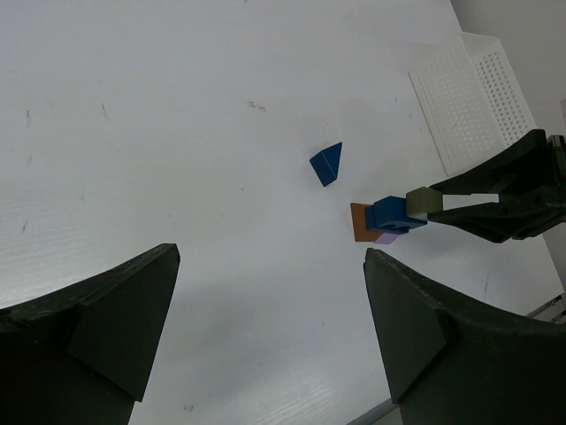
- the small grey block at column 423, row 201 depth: 38.1cm.
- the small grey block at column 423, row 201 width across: 3.8cm.
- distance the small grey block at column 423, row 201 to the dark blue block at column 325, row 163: 12.3cm.
